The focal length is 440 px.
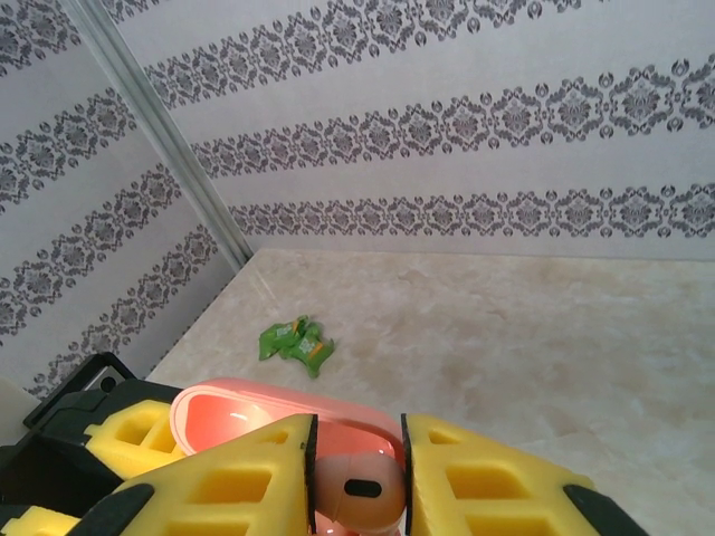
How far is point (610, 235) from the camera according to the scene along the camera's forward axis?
0.541 metres

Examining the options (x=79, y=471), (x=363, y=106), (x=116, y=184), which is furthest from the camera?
(x=116, y=184)

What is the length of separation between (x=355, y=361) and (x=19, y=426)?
1.489 feet

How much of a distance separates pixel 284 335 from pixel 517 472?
1.925 feet

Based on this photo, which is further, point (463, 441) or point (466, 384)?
point (466, 384)

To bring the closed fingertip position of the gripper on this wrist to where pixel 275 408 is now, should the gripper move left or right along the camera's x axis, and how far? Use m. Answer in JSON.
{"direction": "left", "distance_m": 0.020}

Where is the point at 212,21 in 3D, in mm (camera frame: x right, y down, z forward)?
(-195, -339, 587)

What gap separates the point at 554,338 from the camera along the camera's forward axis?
0.500m

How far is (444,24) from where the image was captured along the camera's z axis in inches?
18.28

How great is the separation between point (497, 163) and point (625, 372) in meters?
0.277

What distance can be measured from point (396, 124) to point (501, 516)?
0.563 metres

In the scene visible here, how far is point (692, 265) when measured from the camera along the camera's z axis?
510mm

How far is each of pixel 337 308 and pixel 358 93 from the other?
0.308 metres

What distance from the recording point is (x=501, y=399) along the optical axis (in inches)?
18.36

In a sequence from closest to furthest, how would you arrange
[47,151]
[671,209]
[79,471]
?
[79,471] → [671,209] → [47,151]

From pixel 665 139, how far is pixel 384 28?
0.321 meters

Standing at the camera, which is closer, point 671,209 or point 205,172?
point 671,209

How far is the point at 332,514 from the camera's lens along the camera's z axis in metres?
0.082

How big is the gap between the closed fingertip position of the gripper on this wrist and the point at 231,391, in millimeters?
33

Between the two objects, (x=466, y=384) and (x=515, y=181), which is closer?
(x=466, y=384)

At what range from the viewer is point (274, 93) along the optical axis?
0.623 meters

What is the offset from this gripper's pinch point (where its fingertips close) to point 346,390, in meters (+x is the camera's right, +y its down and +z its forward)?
(-0.014, 0.111, 0.453)

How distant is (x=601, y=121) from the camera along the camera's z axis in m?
0.460

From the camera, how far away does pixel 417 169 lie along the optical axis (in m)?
0.604

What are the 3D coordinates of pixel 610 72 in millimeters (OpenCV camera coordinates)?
(248, -197, 426)

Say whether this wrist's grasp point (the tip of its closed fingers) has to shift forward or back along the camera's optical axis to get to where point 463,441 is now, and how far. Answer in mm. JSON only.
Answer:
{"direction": "back", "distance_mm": 17}

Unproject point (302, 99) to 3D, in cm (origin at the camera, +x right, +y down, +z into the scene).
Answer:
(-7.7, -24.1, 61.1)
